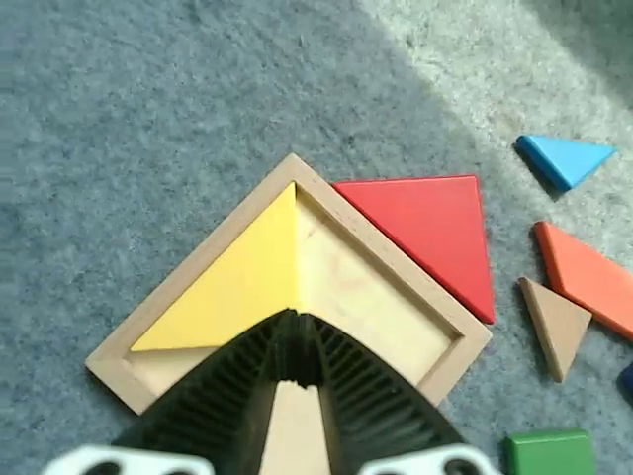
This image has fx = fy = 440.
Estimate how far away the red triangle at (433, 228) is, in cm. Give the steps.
Physical size ≈ 5.0 cm
Opposite edges: (409, 256), (478, 179)
Apparent size = √((478 − 409)² + (256 − 179)²) = 103 px
Distance from the camera = focal length × physical size ÷ apparent size = 440 × 5.0 ÷ 103 = 21.4 cm
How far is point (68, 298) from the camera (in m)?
0.189
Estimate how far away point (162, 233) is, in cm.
19.8
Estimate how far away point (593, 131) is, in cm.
22.9
